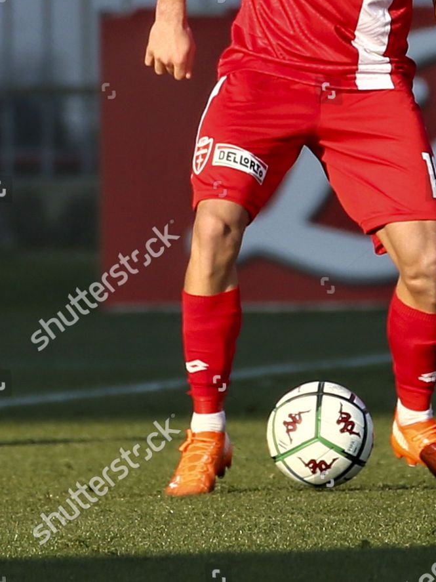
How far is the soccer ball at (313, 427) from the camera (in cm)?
727.0
